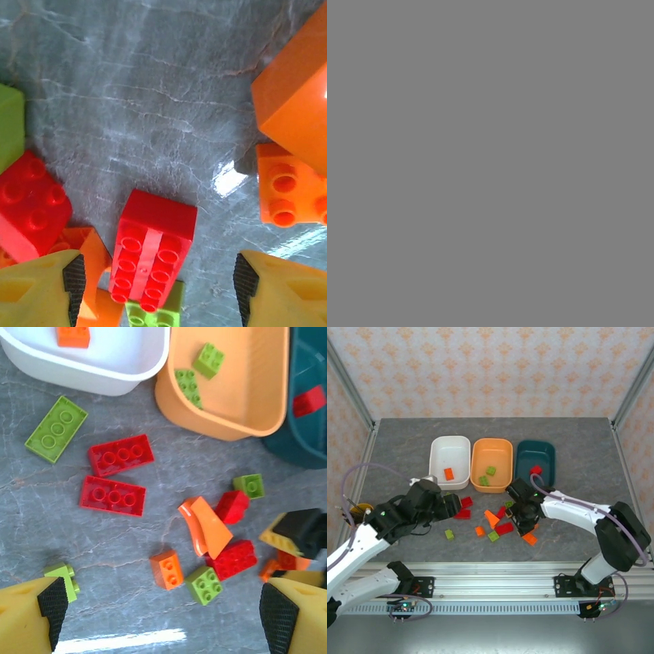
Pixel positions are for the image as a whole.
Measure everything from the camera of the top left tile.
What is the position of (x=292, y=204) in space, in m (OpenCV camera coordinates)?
(0.047, 0.015, 0.097)

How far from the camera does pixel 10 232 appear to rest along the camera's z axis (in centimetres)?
11.0

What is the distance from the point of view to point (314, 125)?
5.8 centimetres

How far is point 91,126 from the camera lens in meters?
0.109

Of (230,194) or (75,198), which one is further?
(75,198)

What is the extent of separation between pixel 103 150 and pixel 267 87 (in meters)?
0.071

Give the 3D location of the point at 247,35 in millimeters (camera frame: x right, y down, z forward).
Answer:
(25, -38, 79)

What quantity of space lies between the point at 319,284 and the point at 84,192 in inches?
4.06

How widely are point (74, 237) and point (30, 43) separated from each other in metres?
0.096

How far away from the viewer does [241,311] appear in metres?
0.089

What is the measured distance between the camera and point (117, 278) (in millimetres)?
127

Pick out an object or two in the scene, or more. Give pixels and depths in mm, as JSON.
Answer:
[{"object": "red two-by-four brick", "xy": [151, 252], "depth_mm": 115}]

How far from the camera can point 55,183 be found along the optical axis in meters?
0.129

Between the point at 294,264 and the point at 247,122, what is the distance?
0.047m

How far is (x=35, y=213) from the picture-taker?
11.2 centimetres

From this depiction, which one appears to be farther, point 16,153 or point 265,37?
point 16,153

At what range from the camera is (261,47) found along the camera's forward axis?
8.0 centimetres

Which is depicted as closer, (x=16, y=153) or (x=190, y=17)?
(x=190, y=17)
